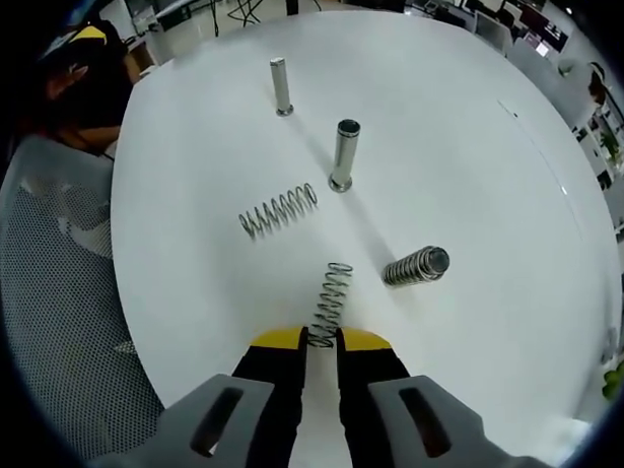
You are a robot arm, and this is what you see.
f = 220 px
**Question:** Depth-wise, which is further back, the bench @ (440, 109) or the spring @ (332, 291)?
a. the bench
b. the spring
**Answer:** a. the bench

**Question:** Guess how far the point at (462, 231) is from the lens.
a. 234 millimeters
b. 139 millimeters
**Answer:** b. 139 millimeters

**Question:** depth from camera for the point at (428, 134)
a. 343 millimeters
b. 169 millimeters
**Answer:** b. 169 millimeters

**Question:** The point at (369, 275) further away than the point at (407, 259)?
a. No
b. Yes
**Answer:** b. Yes

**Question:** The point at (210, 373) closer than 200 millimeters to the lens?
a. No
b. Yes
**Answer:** b. Yes

